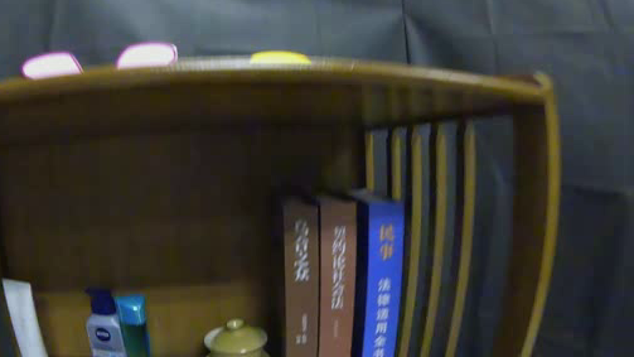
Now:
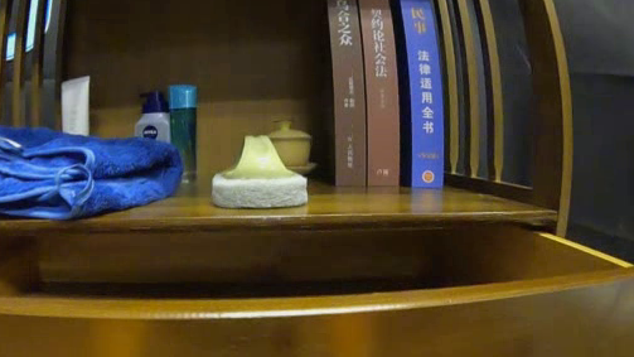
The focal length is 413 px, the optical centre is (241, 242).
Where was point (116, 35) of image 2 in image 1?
[51, 207]
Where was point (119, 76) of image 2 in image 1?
[60, 259]
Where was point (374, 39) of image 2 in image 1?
[334, 266]
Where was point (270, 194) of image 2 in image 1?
out of view
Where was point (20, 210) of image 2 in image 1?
out of view
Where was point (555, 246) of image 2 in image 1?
out of view
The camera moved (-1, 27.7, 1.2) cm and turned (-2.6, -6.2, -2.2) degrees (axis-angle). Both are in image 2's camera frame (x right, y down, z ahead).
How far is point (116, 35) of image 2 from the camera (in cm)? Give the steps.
Match in image 1: (51, 207)
Lens distortion: too large to triangulate
Depth by eye ≈ 53.8 cm
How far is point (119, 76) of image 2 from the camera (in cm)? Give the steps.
Match in image 1: (60, 259)
Lens distortion: too large to triangulate
Depth by eye ≈ 55.7 cm
